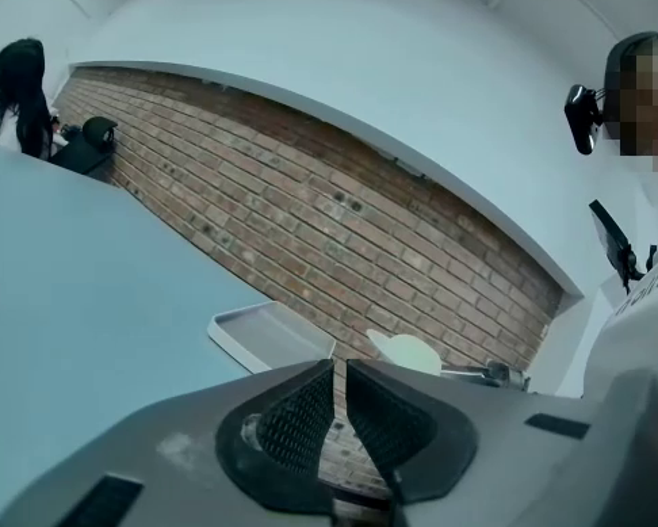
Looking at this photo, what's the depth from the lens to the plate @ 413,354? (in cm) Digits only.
25.3
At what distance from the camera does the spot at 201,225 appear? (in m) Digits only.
0.743
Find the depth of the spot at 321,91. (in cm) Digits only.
59.0
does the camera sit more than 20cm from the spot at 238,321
Yes.
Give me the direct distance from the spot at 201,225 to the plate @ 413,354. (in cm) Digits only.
84.5
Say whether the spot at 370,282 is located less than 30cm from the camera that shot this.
No.
